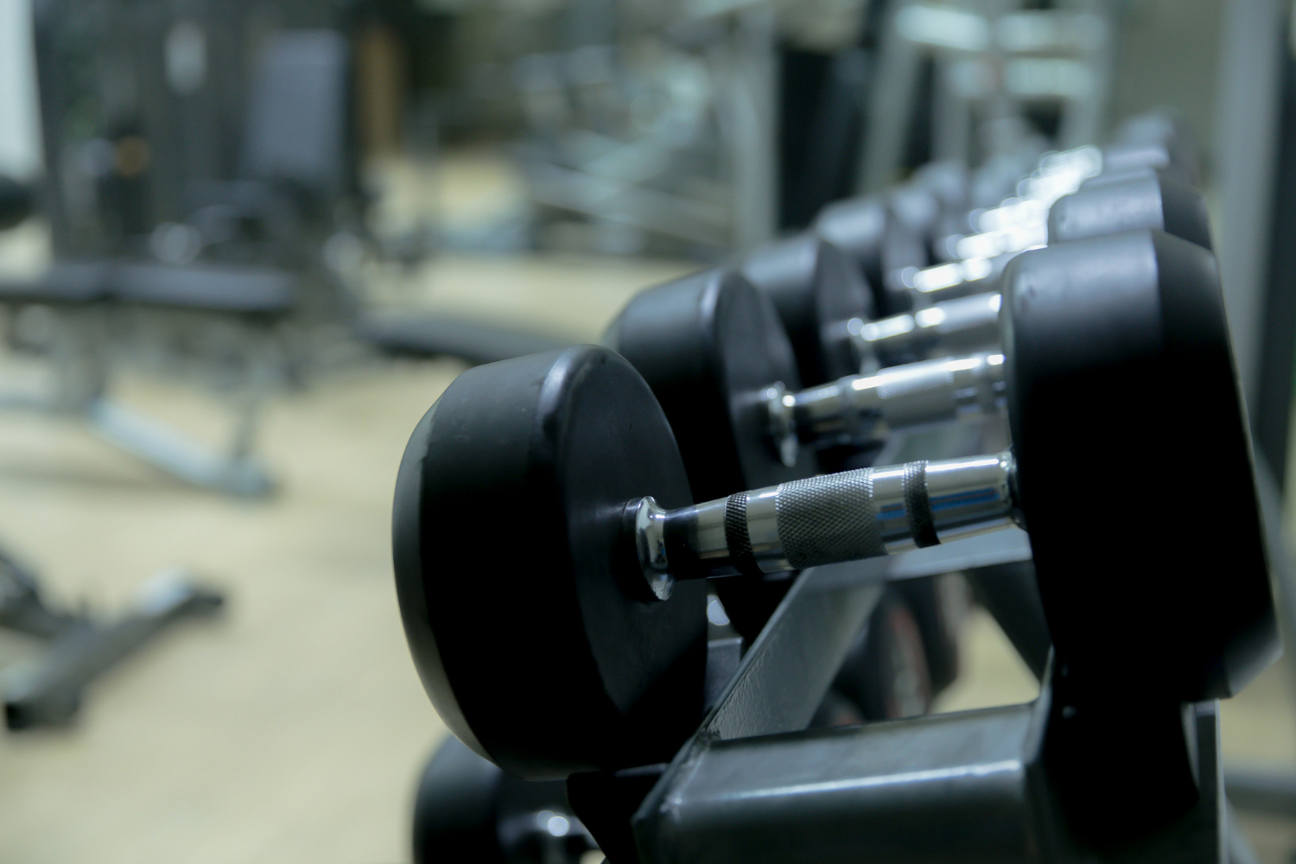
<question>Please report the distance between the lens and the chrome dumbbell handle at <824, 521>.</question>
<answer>The chrome dumbbell handle at <824, 521> sits 602mm from the camera.</answer>
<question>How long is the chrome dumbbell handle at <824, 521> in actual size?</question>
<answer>The span of the chrome dumbbell handle at <824, 521> along its longest direction is 140mm.</answer>
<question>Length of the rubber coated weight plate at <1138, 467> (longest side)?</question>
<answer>Along its longest axis, the rubber coated weight plate at <1138, 467> measures 148mm.</answer>
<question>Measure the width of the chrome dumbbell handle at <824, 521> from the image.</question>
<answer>A gripper closing on the chrome dumbbell handle at <824, 521> needs an opening of about 30mm.</answer>
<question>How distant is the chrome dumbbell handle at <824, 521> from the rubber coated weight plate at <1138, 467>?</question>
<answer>Going straight from the rubber coated weight plate at <1138, 467> to the chrome dumbbell handle at <824, 521> covers 130mm.</answer>
